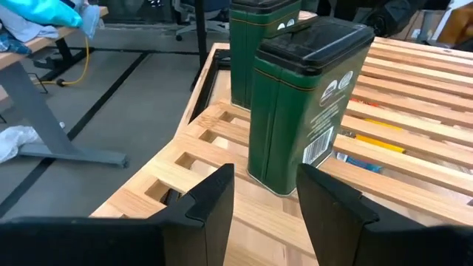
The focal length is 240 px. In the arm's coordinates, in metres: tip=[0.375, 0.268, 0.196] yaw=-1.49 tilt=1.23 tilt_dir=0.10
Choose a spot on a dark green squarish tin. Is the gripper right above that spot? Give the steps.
Dark green squarish tin: pixel (307, 103)
Going straight down, the gripper lands at: (259, 211)
Error right in the picture ≈ 0.020 m
Error up in the picture ≈ 0.014 m
Picture right, in the arm's axes = (cos(yaw), sin(yaw)) = (cos(-1.49), sin(-1.49)) = (0.081, -0.997)
Picture up, in the arm's axes = (-sin(yaw), cos(yaw)) = (0.997, 0.081)
Move = error right × picture right + error up × picture up = 0.020 × (0.081, -0.997) + 0.014 × (0.997, 0.081) = (0.016, -0.019) m
Goal = tip + move = (0.375, 0.268) + (0.016, -0.019) = (0.391, 0.249) m
Length of the move = √(0.016² + (-0.019)²) = 0.025 m
Lined up (within 0.02 m)? 0.025 ≥ 0.02, so no
